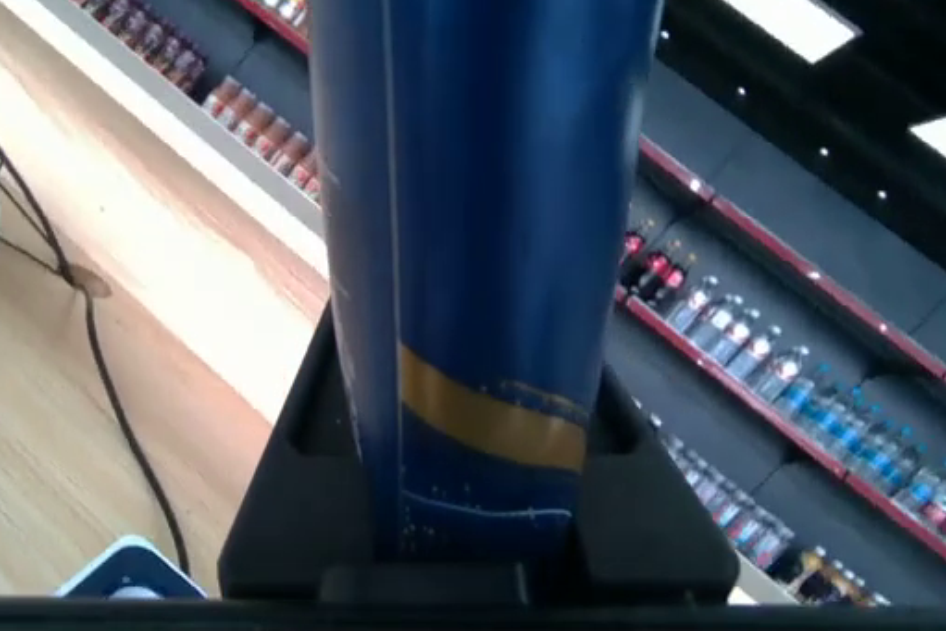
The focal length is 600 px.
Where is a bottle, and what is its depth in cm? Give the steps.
Location: (754, 354)
Edge pixels: (733, 374), (780, 327)
Size in pixels = sqrt((780 - 733)**2 + (374 - 327)**2) = 66 px
True size ~ 19.7 cm
Distance from the camera = focal length * true size / size in pixels = 600 * 19.7 / 66 = 179.1 cm
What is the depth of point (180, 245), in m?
0.514
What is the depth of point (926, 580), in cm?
184.3
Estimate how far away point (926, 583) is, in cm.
184.4
